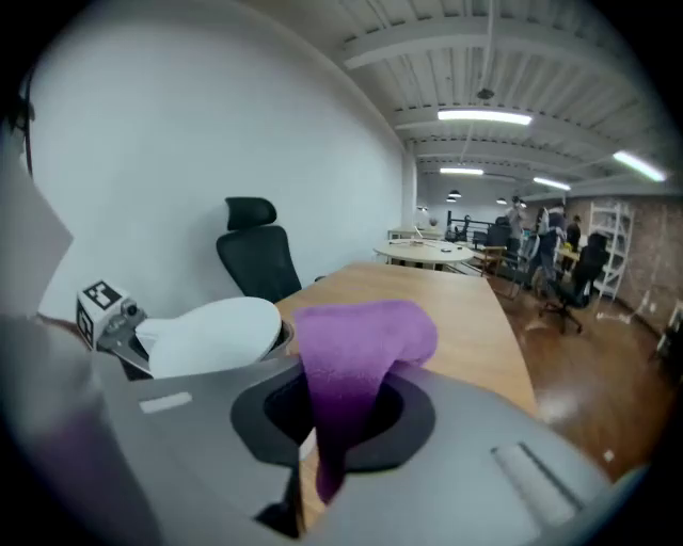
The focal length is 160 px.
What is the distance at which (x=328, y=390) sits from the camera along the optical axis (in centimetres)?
6.8

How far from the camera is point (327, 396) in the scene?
6.8 cm

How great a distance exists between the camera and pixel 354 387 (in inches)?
2.63

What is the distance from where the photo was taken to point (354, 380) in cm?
6.7

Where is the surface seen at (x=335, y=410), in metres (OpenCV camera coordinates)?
(-0.004, 0.073, 0.069)

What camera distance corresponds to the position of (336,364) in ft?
0.228

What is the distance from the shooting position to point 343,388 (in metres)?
0.067

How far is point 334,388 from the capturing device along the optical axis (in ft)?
0.222

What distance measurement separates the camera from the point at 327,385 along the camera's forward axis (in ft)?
0.223

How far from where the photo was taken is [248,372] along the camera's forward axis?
0.064m

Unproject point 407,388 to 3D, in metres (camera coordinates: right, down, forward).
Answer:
(0.029, 0.053, 0.060)
